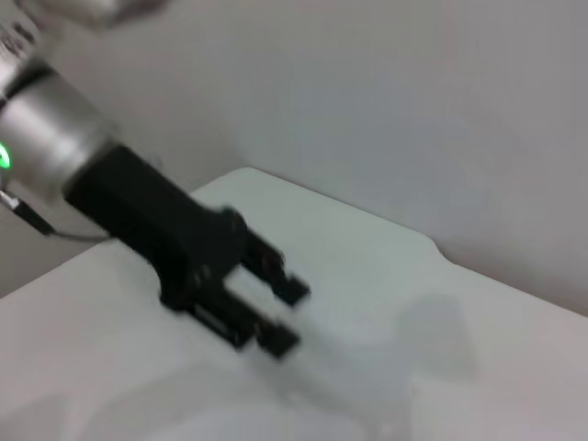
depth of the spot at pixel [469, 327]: 19.7 in.
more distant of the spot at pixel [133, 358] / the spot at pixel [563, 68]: The spot at pixel [133, 358].
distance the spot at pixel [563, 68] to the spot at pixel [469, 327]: 9.0 in.
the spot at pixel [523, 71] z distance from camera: 16.6 in.
